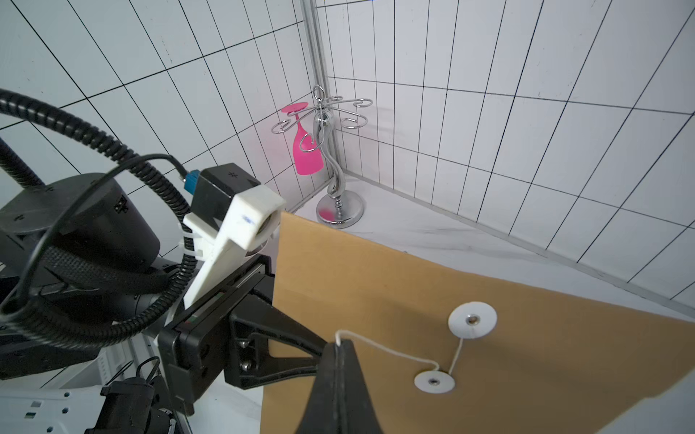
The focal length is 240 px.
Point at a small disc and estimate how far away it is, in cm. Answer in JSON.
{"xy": [433, 382], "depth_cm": 15.9}
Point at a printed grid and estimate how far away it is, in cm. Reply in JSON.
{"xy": [418, 157], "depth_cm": 67.2}
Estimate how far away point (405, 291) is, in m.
0.135
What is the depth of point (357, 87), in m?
0.699
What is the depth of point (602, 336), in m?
0.120
